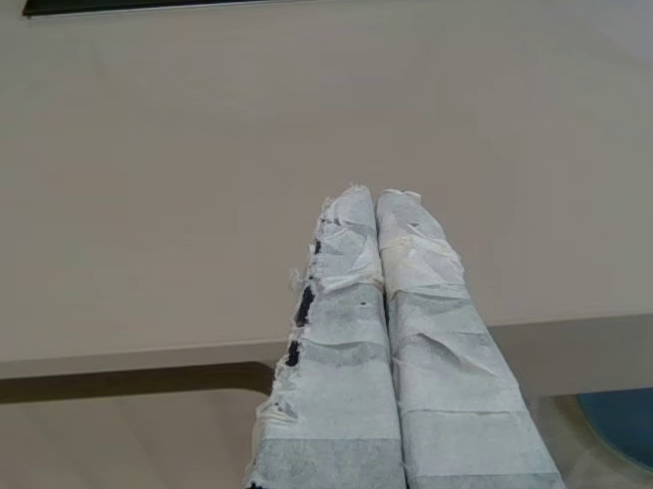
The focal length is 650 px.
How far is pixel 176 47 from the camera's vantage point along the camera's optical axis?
1.324 feet

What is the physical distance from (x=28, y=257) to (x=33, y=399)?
0.066 metres

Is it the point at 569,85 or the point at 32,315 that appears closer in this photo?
the point at 32,315

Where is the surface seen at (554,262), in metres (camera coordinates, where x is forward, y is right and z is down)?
(0.293, 0.103, 0.008)

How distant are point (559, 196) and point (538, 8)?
16.8 cm

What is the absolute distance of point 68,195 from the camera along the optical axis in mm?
326

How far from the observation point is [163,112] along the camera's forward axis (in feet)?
1.200

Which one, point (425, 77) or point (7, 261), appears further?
point (425, 77)

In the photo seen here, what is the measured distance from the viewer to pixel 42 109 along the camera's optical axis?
36.9 cm

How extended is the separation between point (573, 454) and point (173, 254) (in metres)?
0.524

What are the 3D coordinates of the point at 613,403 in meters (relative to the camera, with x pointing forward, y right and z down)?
(0.665, 0.296, 0.165)

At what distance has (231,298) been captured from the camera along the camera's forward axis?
28.2cm

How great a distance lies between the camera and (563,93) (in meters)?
0.370

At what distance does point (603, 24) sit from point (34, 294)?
368 millimetres

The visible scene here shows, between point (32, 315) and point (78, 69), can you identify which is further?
point (78, 69)

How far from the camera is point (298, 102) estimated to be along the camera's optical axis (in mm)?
368

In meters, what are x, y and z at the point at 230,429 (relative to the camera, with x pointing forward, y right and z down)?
(0.311, -0.046, 0.090)

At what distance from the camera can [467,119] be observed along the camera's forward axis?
35.6 centimetres

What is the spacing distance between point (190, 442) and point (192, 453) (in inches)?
0.51

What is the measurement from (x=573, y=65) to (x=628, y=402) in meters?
0.433

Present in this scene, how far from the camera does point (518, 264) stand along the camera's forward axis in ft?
0.961
